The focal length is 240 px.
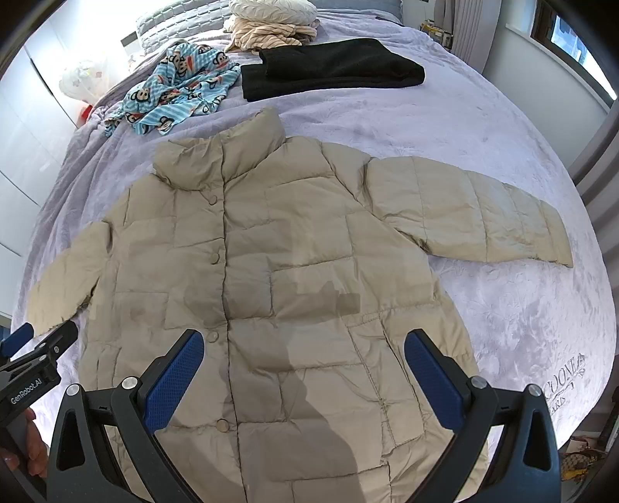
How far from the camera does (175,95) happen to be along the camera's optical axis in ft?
1.568

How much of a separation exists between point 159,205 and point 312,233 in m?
0.256

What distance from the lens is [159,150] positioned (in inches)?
13.36

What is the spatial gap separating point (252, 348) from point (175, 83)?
2.471 ft

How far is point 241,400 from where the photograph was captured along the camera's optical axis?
0.711ft

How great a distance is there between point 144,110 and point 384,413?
2.774 feet

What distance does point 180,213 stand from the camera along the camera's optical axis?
0.334 meters

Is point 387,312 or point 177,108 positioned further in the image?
point 177,108

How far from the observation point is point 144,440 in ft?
0.130

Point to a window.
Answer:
[576, 50]

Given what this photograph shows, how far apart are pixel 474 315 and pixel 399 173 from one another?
217 millimetres

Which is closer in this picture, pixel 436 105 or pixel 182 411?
pixel 182 411

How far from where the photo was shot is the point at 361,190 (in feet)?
0.987

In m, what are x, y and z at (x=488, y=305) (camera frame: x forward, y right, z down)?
(0.243, 0.245, 0.054)

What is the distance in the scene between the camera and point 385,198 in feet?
0.935

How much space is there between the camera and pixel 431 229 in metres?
0.263

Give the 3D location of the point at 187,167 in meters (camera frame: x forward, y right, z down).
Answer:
(0.326, -0.184, -0.156)

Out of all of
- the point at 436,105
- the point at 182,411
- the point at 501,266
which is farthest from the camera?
the point at 436,105
